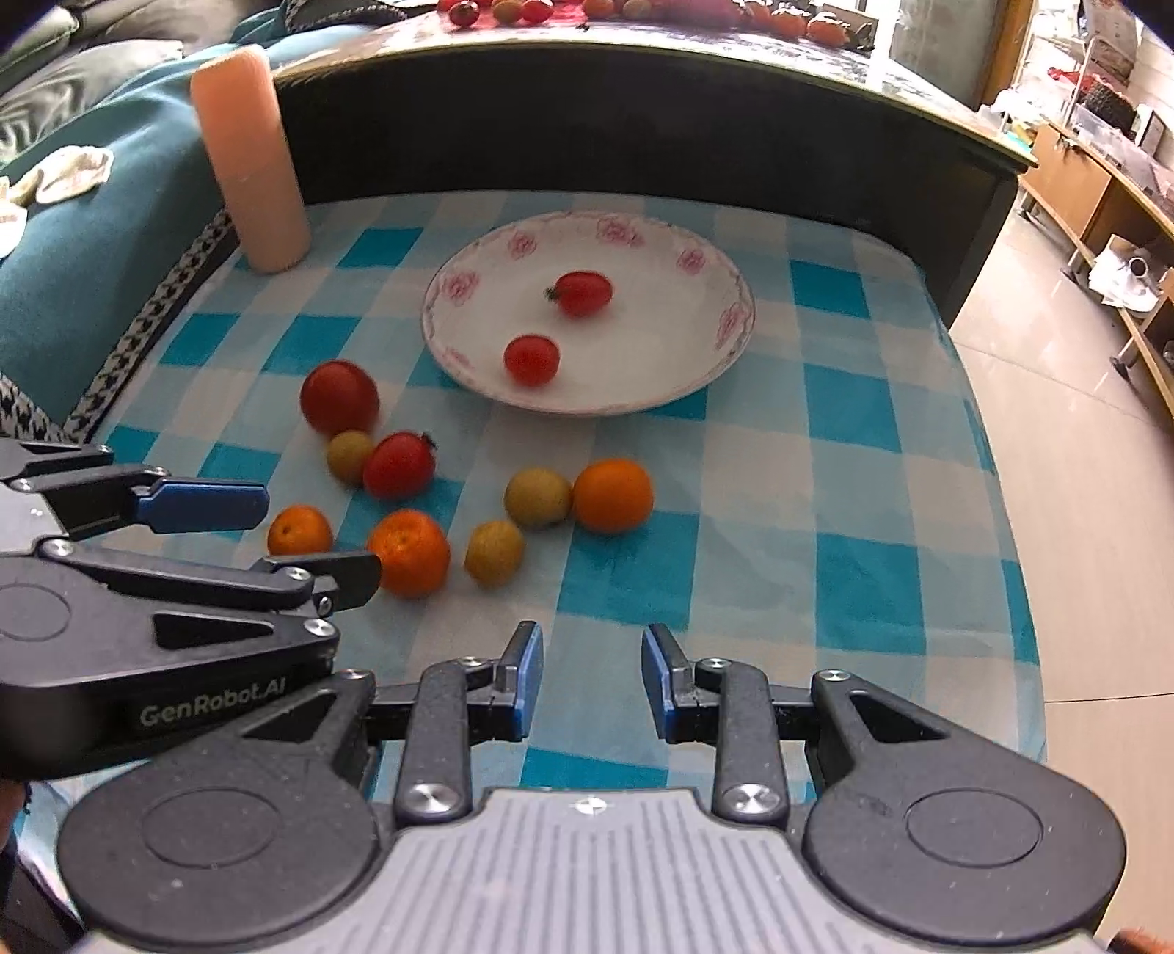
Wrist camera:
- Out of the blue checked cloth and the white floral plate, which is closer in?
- The blue checked cloth.
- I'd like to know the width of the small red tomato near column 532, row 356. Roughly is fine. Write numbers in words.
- Twenty-eight millimetres.
